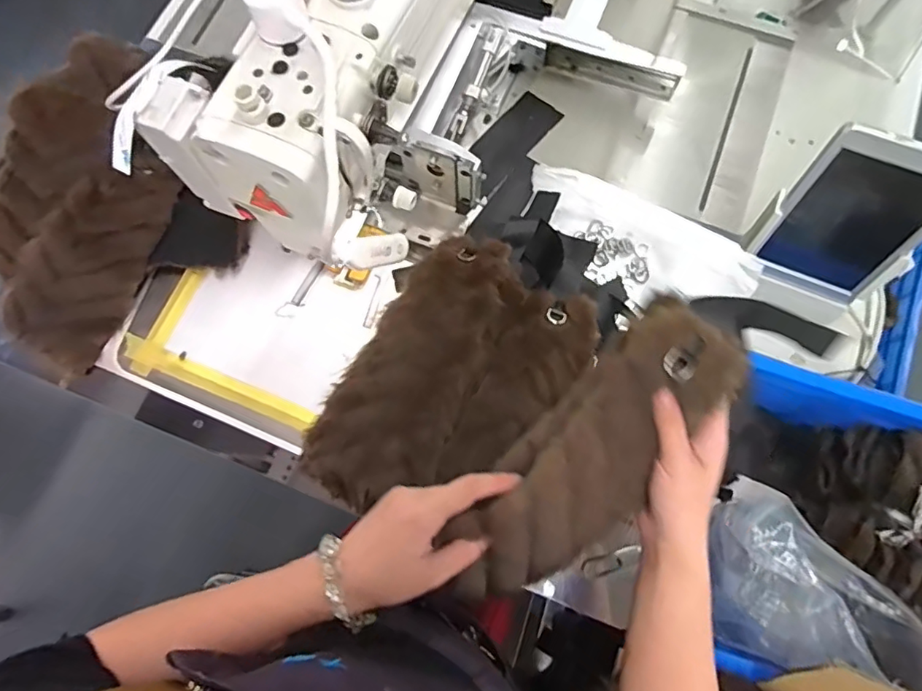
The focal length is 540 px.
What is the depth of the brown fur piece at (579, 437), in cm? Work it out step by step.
Endpoints: (720, 329), (459, 600)
Actual size ≈ 26.8 cm
Size in the image = √((720 − 459)² + (600 − 329)²) = 376 px
Depth = focal length × actual size / size in the image = 540 × 26.8 / 376 = 38.5 cm
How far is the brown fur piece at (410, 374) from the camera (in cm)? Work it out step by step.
Endpoints: (511, 249), (341, 501)
Actual size ≈ 28.3 cm
Size in the image = √((511 − 341)² + (501 − 249)²) = 304 px
Depth = focal length × actual size / size in the image = 540 × 28.3 / 304 = 50.3 cm
